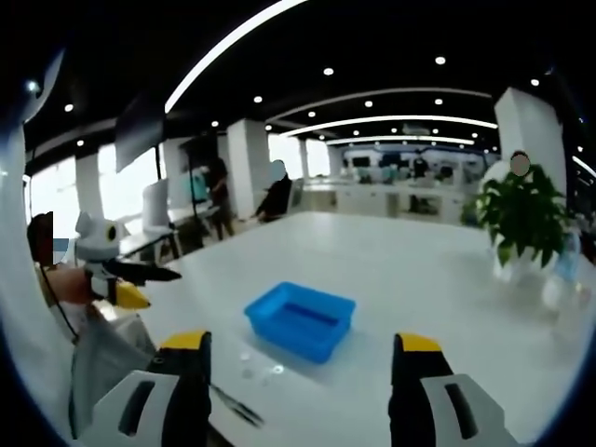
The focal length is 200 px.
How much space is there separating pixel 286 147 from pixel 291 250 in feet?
15.041

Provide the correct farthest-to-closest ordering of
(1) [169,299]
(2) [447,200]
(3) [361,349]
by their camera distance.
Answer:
(2) [447,200] > (1) [169,299] > (3) [361,349]

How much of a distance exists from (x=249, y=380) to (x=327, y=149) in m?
5.364

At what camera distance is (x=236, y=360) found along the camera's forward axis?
275mm

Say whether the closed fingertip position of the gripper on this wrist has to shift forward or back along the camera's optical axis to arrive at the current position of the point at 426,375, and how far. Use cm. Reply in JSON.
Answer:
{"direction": "back", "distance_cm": 7.1}

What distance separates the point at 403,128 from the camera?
13.352 feet

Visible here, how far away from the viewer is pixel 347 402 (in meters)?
0.191

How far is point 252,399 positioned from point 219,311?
0.243 meters

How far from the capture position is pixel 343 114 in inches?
154.96

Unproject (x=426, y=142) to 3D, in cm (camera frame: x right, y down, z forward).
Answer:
(331.4, -251.8, 390.5)

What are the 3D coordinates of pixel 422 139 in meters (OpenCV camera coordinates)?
(3.202, -2.623, 3.940)

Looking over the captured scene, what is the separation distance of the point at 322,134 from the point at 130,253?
16.833ft

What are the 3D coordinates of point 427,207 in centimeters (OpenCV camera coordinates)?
(279.5, -70.5, 361.6)

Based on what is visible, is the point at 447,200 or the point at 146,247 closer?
the point at 146,247

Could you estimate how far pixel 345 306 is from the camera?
337 mm

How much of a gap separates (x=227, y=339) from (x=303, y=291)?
0.180 meters

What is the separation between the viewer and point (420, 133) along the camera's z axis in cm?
390.4

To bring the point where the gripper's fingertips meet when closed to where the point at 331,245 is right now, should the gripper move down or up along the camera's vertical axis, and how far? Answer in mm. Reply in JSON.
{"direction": "up", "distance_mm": 39}

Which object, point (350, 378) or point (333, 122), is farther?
point (333, 122)

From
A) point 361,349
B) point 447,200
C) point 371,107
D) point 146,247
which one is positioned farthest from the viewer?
point 371,107

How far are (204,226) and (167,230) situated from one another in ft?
5.651

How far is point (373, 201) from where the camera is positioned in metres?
2.603

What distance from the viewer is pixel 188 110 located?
262.8 cm

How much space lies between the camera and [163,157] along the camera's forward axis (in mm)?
3023

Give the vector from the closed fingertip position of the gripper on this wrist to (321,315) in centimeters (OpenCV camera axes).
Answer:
(4.0, 9.0, 24.8)

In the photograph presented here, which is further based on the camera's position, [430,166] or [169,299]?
[430,166]

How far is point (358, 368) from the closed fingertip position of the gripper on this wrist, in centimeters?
20.0
